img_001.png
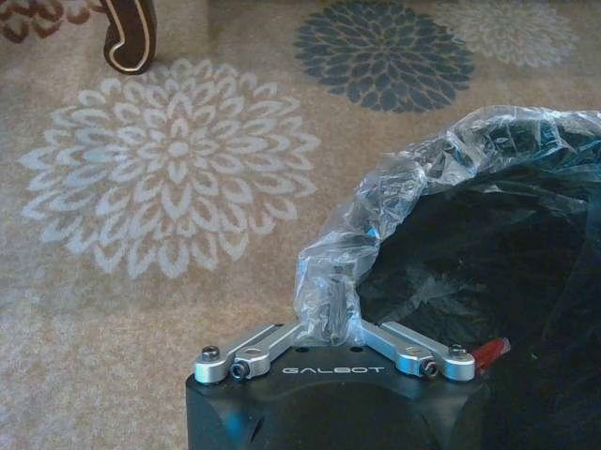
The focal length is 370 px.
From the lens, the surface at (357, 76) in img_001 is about 72.6 centimetres away.
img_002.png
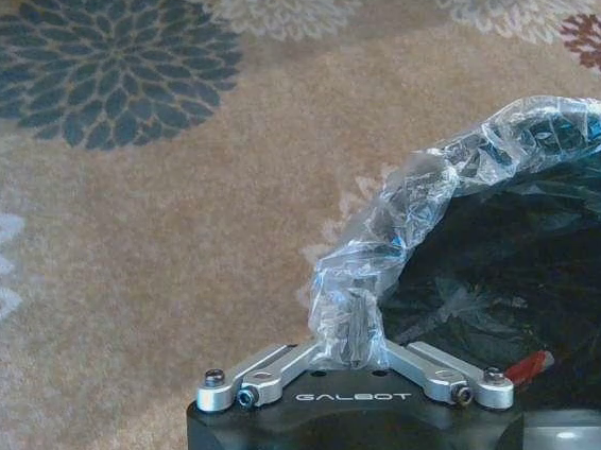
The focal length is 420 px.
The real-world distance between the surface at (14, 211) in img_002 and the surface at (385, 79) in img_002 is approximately 56.8 centimetres.
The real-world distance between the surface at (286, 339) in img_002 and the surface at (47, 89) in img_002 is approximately 49.3 centimetres.
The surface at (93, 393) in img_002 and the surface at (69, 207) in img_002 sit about 22.9 centimetres from each other.
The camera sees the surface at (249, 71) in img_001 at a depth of 70.6 centimetres.
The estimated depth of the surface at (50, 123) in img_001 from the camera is 60.2 centimetres.
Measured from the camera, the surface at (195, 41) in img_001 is 73.9 centimetres away.
